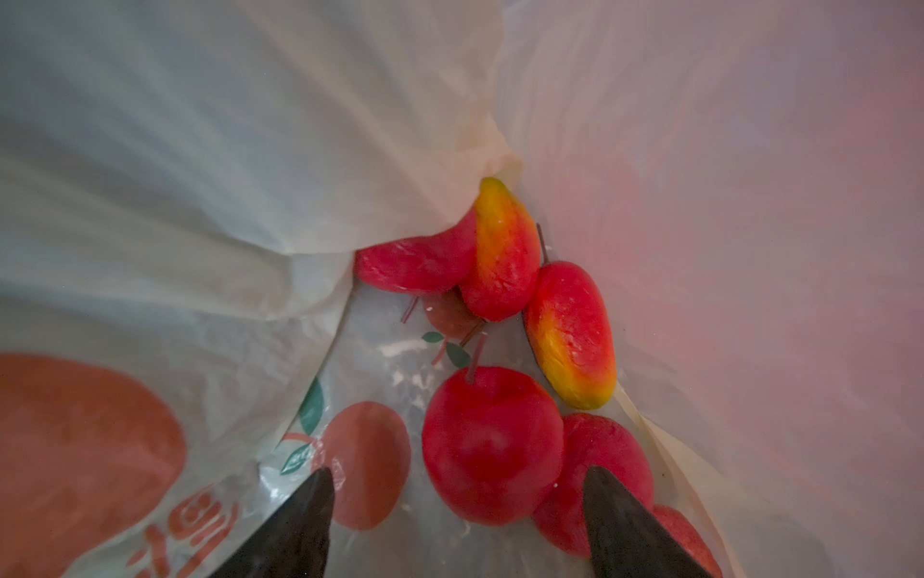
(1) is the red apple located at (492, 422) down or up from the red-yellow oval fruit located at (569, 332) in the photo? one word answer
Solution: down
(2) Say left or right: where is the red apple relative to the gripper in the picture?
Solution: right
(3) Is the red-yellow oval fruit located at (569, 332) located right of the jaws in this frame? Yes or no?
Solution: yes
